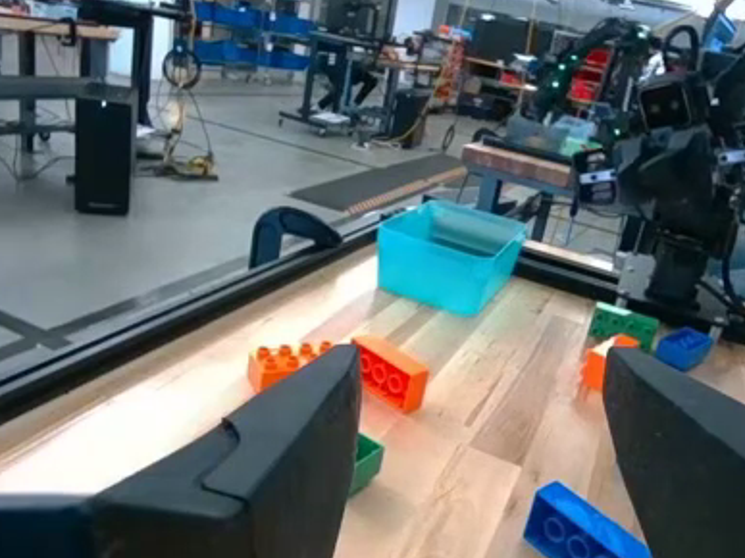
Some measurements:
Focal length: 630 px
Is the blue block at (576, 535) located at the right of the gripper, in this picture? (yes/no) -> yes
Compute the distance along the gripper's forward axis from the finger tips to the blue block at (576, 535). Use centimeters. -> Something like 16.1 cm.
